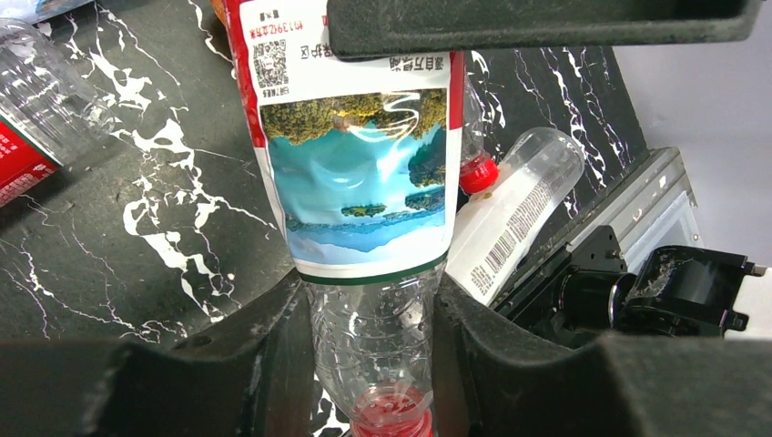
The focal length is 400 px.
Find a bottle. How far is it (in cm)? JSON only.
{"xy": [502, 218], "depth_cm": 29.7}
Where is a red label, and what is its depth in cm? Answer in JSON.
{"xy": [27, 166], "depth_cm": 17.4}
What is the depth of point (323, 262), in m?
0.107
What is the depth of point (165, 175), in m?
0.242
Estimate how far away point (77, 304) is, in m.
0.219
